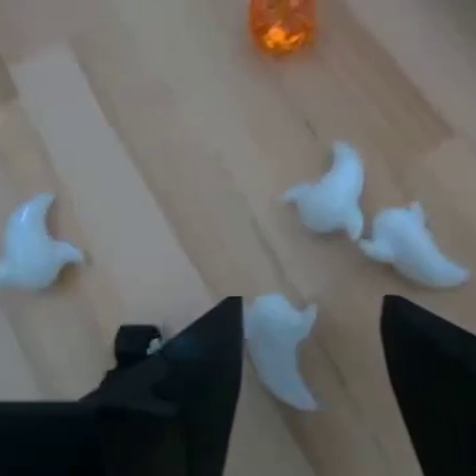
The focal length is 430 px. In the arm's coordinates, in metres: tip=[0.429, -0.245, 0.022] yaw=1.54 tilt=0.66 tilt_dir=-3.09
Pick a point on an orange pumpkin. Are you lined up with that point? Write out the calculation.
Orange pumpkin: at (282, 27)
Going straight down, the gripper lands at: (311, 323)
Gap right in the image: about -0.008 m
Gap up in the image: about 0.104 m
Image right, in the arm's axes = (cos(yaw), sin(yaw)) = (cos(1.54), sin(1.54)) = (0.031, 1.000)
Image up, in the arm's axes = (-sin(yaw), cos(yaw)) = (-1.000, 0.031)
Move = gap right * image right + gap up * image up = -0.008 * (0.031, 1.000) + 0.104 * (-1.000, 0.031) = (-0.104, -0.005) m
Target = tip + move = (0.429, -0.245) + (-0.104, -0.005) = (0.325, -0.250) m
Distance to move = sqrt((-0.104)^2 + (-0.005)^2) = 0.104 m
Lined up (within 0.02 m)? 0.104 >= 0.02, so no
